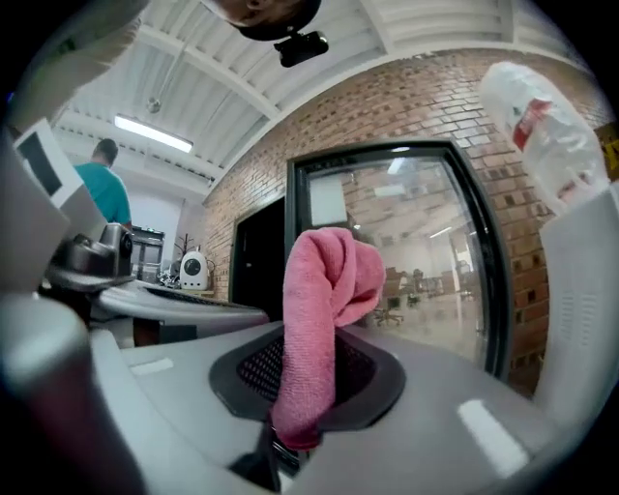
With point (284,328) as zero, what's the depth of point (214,139)?
Answer: 160.9 centimetres
Say the depth of point (342,189).
Answer: 26.3 centimetres
If you measured straight from point (405,134) to point (342,189) with a ruler, what would you get?
Answer: 65.8 centimetres
Which sits further from the lens, point (405,134) or point (296,146)?
Answer: Point (296,146)
How far away does point (369,241) sit from the point where this was shot?
Answer: 23.0 centimetres
Between point (369,241) and point (296,146), what's the distance?
Answer: 111.7 centimetres
Find the depth of point (222,128).
Answer: 154.8 centimetres
